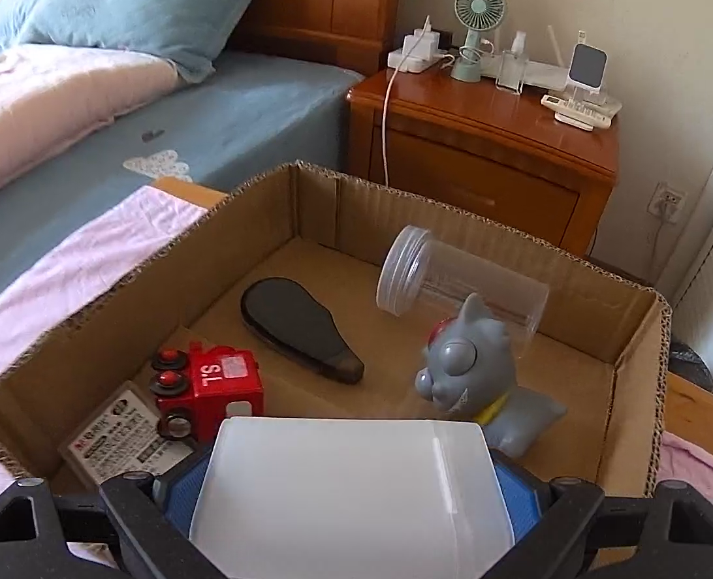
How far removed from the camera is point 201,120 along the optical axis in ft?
2.386

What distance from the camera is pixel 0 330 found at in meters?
0.282

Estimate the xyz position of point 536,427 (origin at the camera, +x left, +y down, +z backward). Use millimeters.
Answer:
(-80, 59, -198)

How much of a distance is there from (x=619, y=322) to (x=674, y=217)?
100.6cm

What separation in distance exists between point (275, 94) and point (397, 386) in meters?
0.706

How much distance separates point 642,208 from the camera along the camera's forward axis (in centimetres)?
104.8

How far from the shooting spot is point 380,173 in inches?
34.45

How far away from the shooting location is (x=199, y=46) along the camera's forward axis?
0.823 m

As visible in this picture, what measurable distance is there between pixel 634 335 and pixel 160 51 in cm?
90.0

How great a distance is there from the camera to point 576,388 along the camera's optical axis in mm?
260

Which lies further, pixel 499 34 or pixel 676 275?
pixel 676 275

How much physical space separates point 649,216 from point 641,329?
1.003m

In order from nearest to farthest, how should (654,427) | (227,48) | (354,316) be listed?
(654,427) < (354,316) < (227,48)

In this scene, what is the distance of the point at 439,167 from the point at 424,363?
615 millimetres

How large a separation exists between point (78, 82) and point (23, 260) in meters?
0.358

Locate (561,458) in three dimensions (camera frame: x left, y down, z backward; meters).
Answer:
(-0.106, 0.084, -0.223)

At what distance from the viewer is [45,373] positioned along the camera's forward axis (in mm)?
185

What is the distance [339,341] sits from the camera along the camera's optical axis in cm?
25.9

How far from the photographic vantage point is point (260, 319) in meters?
0.268

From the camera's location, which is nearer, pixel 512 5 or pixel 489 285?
pixel 489 285

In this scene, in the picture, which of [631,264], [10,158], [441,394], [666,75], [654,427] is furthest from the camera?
[631,264]

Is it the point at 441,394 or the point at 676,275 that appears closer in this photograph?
the point at 441,394

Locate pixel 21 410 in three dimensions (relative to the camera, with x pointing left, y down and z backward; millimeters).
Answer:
(150, 50, -175)
